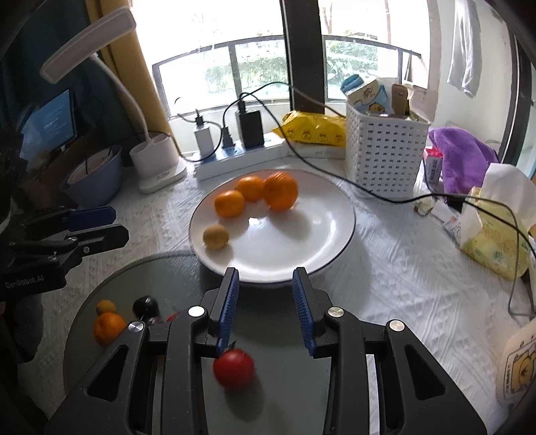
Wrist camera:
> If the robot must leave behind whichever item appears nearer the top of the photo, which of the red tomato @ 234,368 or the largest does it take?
The red tomato.
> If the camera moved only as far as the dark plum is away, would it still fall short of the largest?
Yes.
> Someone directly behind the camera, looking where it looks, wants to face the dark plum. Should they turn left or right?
Left.
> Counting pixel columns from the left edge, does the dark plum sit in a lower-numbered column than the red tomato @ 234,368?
Yes.
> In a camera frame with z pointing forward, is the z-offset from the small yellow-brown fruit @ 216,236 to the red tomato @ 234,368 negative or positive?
Negative.
